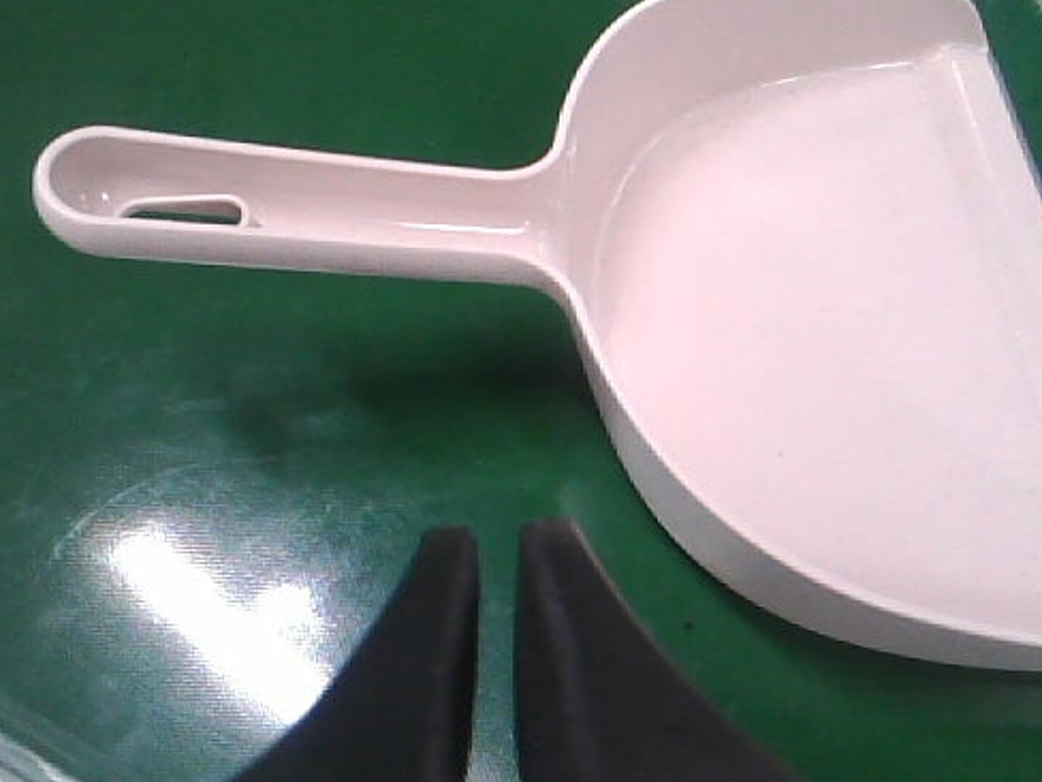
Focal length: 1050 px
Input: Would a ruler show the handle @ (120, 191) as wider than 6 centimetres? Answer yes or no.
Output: No
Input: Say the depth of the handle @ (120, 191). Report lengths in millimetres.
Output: Somewhere near 252 millimetres.
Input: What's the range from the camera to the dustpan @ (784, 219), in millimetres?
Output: That's 341 millimetres.
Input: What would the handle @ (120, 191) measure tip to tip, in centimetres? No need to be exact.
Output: Best guess, 12 centimetres.
